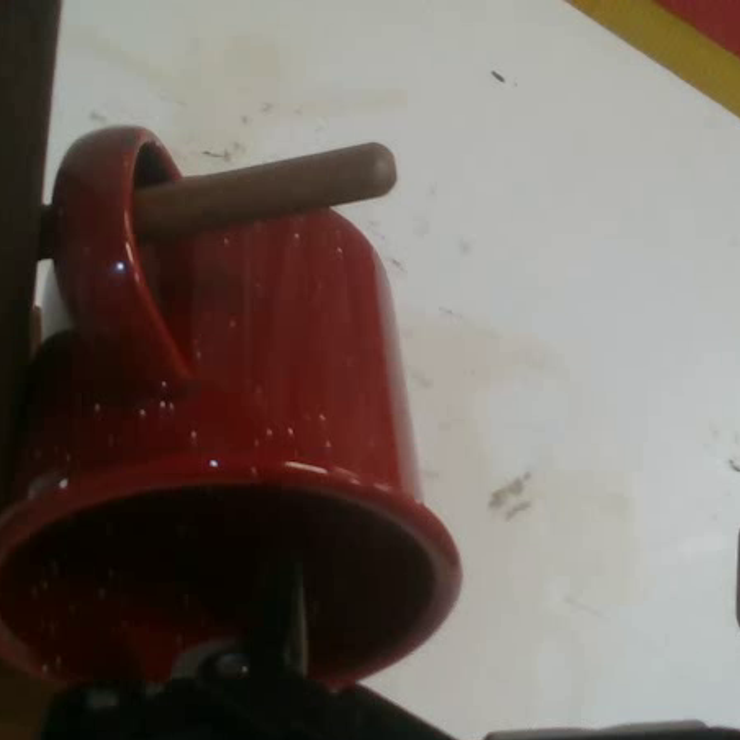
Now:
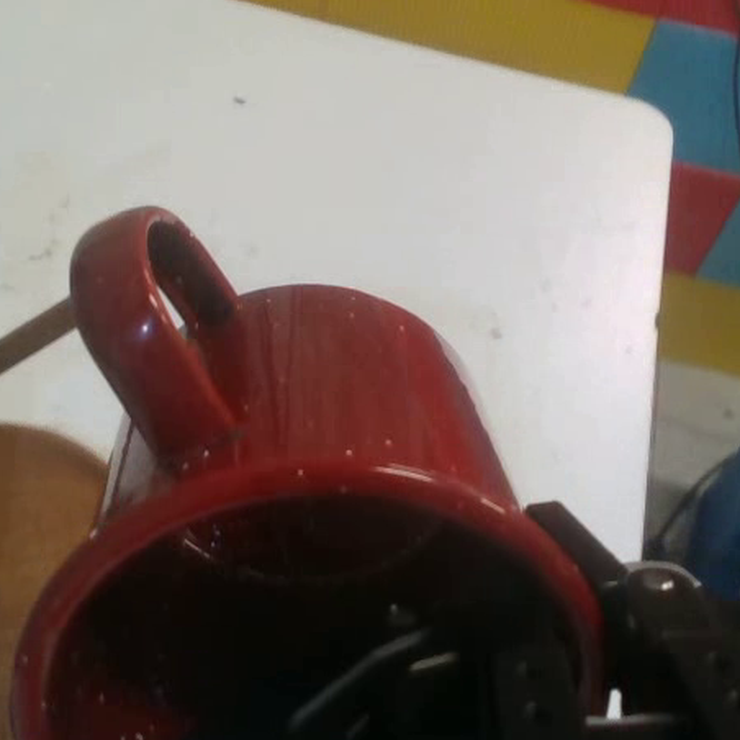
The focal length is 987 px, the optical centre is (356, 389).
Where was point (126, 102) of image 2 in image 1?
[373, 28]
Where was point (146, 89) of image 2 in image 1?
[400, 24]
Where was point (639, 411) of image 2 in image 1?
out of view
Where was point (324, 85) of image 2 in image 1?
[601, 100]
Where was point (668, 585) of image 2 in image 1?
on the gripper
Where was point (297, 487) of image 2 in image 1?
moved
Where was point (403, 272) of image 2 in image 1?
[639, 345]
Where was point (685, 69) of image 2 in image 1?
out of view
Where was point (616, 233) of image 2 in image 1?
out of view
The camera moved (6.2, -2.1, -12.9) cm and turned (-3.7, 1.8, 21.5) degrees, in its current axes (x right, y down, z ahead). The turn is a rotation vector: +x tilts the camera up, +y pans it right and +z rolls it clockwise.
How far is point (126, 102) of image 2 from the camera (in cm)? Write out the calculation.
Same point in image 1: (373, 28)
Lens distortion: small
With the camera's turn undone = (373, 28) rotated by (3.7, -1.8, -21.5) degrees = (193, -20)
Disparity in y = -20 − 102 = -122 px
Pixels from centre = -20 − 389 = -409 px
Depth = (focal length × move down − pixels from centre × move ahead) ÷ disparity = (987 × (-2.1) − (-409) × (-12.9)) ÷ (-122) = (-2072.7 − 5276.1) ÷ (-122) = -7348.8 ÷ (-122) = 60.2 cm
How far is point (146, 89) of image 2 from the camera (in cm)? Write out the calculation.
Same point in image 1: (400, 24)
Lens distortion: small
With the camera's turn undone = (400, 24) rotated by (3.7, -1.8, -21.5) degrees = (218, -34)
Disparity in y = -34 − 89 = -123 px
Pixels from centre = -34 − 389 = -423 px
Depth = (focal length × move down − pixels from centre × move ahead) ÷ disparity = (987 × (-2.1) − (-423) × (-12.9)) ÷ (-123) = (-2072.7 − 5456.7) ÷ (-123) = -7529.4 ÷ (-123) = 61.2 cm
